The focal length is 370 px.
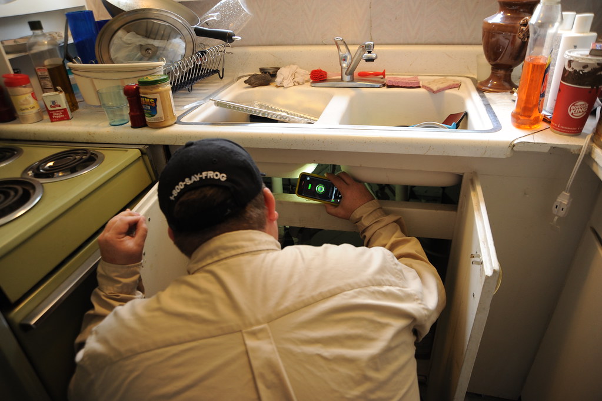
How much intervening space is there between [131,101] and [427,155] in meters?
0.78

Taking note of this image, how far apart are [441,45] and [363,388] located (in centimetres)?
130

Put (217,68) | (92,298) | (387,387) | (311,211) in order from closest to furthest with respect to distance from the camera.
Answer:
(387,387) < (92,298) < (311,211) < (217,68)

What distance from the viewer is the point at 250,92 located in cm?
136

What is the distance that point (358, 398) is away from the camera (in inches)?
20.8

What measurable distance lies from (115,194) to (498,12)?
1.17 metres

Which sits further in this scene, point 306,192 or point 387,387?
point 306,192

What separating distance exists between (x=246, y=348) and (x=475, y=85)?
1.17 m

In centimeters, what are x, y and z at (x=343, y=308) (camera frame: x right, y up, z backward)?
(6, -16, -54)

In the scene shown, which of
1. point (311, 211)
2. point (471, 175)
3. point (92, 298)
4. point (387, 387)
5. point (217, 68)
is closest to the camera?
point (387, 387)

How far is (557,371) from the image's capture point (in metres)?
1.00

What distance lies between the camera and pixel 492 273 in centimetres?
60

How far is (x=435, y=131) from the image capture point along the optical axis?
2.94ft

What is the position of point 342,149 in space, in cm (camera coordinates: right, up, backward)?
(10, 13, -92)

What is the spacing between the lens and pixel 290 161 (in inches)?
39.8

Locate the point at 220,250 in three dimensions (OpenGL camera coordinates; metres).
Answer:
(-0.12, -0.08, -0.58)

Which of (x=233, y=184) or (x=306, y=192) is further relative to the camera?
(x=306, y=192)

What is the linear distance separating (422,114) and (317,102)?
371 millimetres

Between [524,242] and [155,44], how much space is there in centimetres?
123

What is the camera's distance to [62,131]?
104cm

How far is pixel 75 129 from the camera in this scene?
1.04m

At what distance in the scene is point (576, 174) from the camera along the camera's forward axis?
0.86 meters

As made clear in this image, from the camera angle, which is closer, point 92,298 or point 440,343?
point 92,298
